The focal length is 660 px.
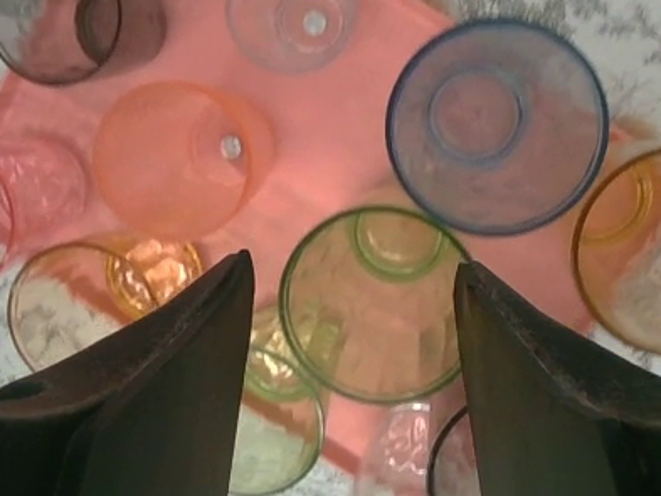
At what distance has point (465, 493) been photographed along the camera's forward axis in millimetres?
282

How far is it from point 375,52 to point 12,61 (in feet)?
0.633

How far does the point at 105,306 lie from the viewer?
0.372 metres

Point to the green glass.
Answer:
(372, 300)

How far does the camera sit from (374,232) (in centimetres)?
26.1

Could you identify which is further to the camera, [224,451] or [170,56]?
[170,56]

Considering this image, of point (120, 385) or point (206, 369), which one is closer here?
point (120, 385)

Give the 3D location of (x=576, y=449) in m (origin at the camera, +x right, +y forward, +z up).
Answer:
(0.025, 0.067, -0.020)

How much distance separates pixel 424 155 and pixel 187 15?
0.210 meters

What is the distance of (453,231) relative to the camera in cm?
25.8

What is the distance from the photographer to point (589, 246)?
0.822ft

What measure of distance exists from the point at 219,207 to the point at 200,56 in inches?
4.91

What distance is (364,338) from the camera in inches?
10.88

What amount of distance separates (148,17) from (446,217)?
0.209 metres

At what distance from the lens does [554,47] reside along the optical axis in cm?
23.4

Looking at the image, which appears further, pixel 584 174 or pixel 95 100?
pixel 95 100

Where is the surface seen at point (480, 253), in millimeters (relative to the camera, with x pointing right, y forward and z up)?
(90, 396, -3)

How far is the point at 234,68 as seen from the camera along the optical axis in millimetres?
391
